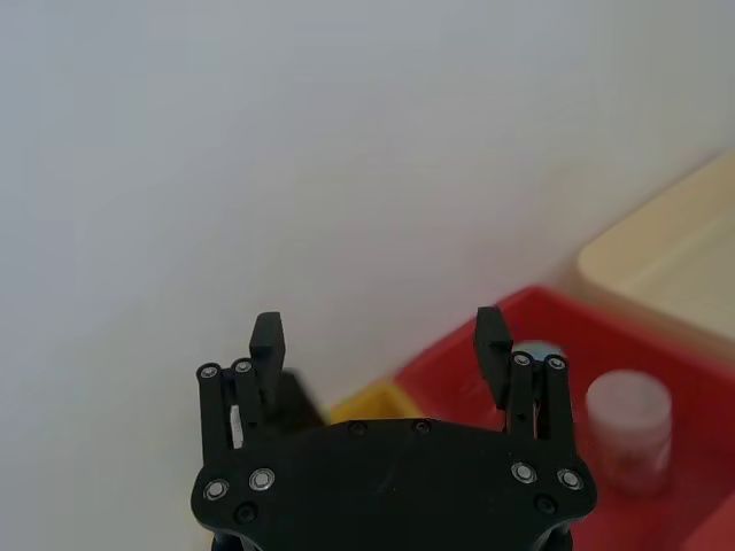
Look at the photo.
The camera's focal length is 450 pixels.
The spot at pixel (470, 318) has a depth from the camera of 451 mm.
The estimated depth of the spot at pixel (634, 313) from the camera is 378 mm.
Measured point to point, the spot at pixel (470, 318) and the spot at pixel (546, 448) are 344 mm apart.
The spot at pixel (405, 501) appears at a camera distance of 99 mm.
The range from the camera to the spot at pixel (74, 79) is 259 mm.
In camera coordinates, the spot at pixel (484, 476) has a depth of 104 mm.
Measured from the camera, the spot at pixel (546, 448) is 112 mm away.
The distance from the camera to the spot at pixel (184, 80) is 285 mm.
